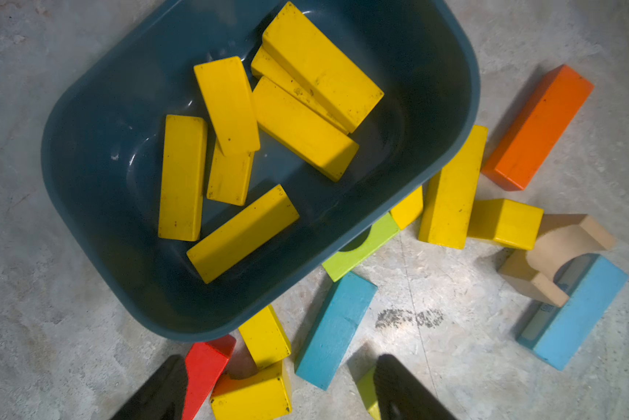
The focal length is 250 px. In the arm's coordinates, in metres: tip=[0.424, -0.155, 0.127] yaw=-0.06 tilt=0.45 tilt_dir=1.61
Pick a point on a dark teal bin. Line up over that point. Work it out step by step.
Dark teal bin: at (92, 151)
Spot straight below the gripper: (287, 282)
Gap right in the picture ≈ -0.131 m
Gap up in the picture ≈ 0.094 m
Picture right, in the arm's axes = (cos(yaw), sin(yaw)) = (cos(-0.06), sin(-0.06)) = (0.998, -0.060)
Picture up, in the arm's axes = (-sin(yaw), cos(yaw)) = (0.060, 0.998)
Move = gap right × picture right + gap up × picture up = -0.131 × (0.998, -0.060) + 0.094 × (0.060, 0.998) = (-0.125, 0.102) m
Target = tip + move = (0.424, -0.155) + (-0.125, 0.102) = (0.299, -0.053) m
Distance to move = √((-0.125)² + 0.102²) = 0.161 m
Lined up to begin with (within 0.02 m)? 0.161 ≥ 0.02, so no
